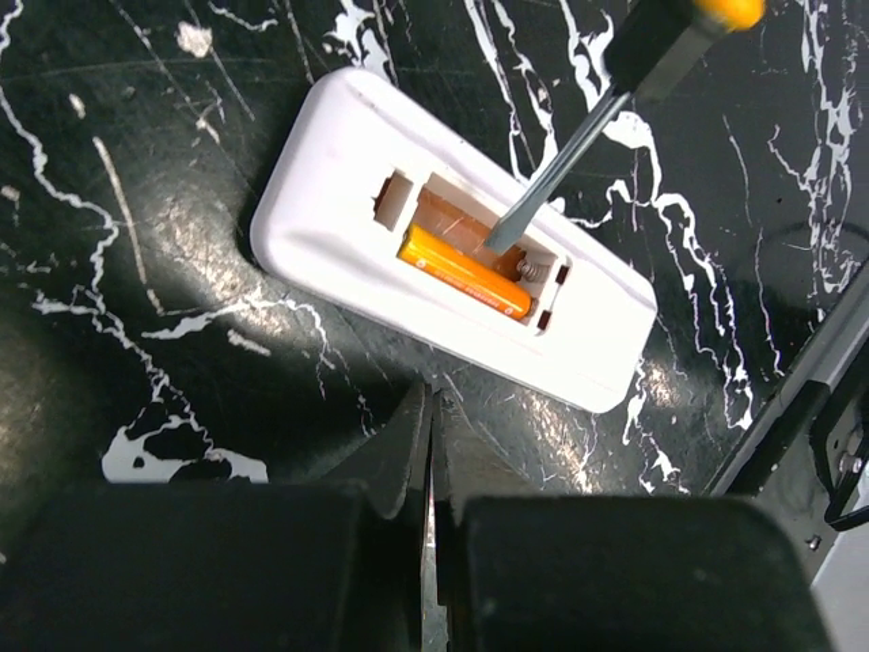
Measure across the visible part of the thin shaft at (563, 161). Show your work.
Actual size ≈ 3.9 cm
Edges: (493, 249), (617, 94)
Size in pixels = √((617 - 493)² + (249 - 94)²) = 198 px
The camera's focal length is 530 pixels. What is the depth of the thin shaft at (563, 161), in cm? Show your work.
Depth = focal length × actual size / size in pixels = 530 × 3.9 / 198 = 10.4 cm
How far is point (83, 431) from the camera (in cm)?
10.8
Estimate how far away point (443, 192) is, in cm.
12.5
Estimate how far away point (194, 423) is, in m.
0.120
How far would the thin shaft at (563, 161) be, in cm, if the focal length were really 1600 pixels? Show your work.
Depth = focal length × actual size / size in pixels = 1600 × 3.9 / 198 = 31.5 cm
